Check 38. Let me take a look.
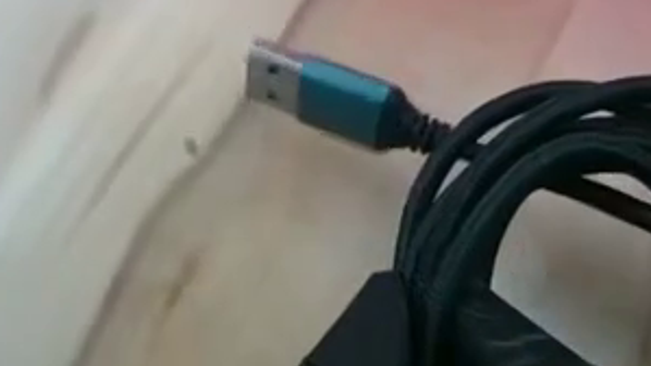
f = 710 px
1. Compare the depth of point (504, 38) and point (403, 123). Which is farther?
point (504, 38)
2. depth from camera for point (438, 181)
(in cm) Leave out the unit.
12
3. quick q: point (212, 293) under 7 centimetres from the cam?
nope
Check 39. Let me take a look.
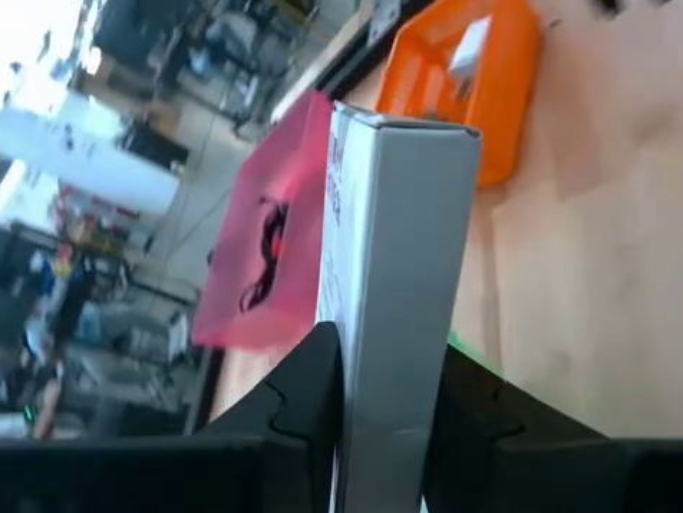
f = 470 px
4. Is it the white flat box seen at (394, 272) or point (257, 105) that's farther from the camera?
point (257, 105)
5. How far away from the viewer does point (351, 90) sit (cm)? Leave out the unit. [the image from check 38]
13
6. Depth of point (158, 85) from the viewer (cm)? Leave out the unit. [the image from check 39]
383
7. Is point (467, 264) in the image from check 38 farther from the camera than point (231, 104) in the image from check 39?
nope
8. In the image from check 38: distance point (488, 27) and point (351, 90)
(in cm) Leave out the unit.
5
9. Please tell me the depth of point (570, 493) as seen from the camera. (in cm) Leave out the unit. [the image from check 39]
4
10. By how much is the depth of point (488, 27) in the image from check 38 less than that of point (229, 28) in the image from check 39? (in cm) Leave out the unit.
377
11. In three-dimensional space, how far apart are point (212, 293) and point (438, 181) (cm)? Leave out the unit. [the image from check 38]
5
